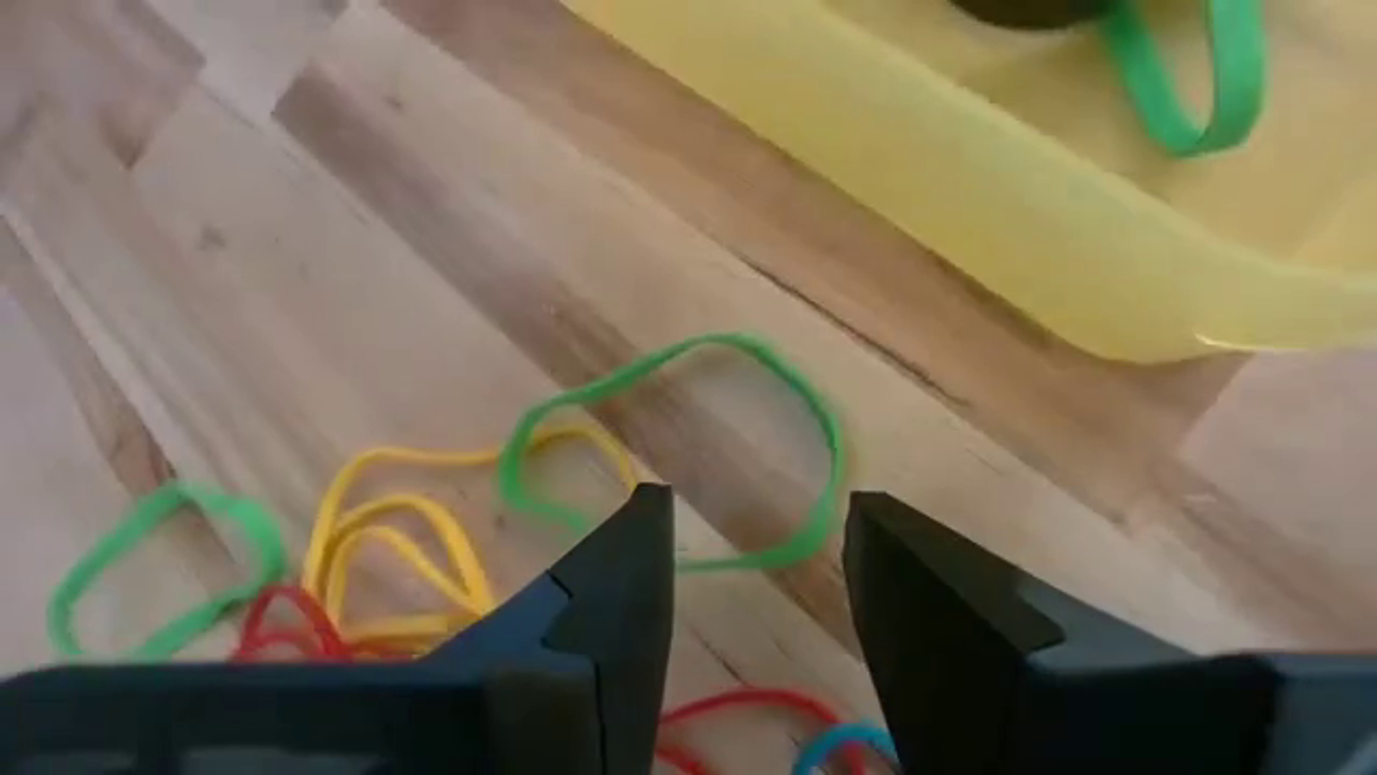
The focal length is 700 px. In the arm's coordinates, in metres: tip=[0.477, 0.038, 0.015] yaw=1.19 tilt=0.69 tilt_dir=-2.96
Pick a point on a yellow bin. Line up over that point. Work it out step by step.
Yellow bin: pixel (1173, 259)
Where the gripper would land: (803, 512)
Gap right in the picture ≈ 0.051 m
Gap up in the picture ≈ 0.021 m
Picture right, in the arm's axes = (cos(yaw), sin(yaw)) = (cos(1.19), sin(1.19)) = (0.372, 0.928)
Picture up, in the arm's axes = (-sin(yaw), cos(yaw)) = (-0.928, 0.372)
Move = gap right · picture right + gap up · picture up = 0.051 · (0.372, 0.928) + 0.021 · (-0.928, 0.372) = (-0.001, 0.055) m
Target = tip + move = (0.477, 0.038) + (-0.001, 0.055) = (0.476, 0.093) m
Length of the move = √((-0.001)² + 0.055²) = 0.055 m
Lined up already (within 0.02 m)? 0.055 ≥ 0.02, so no
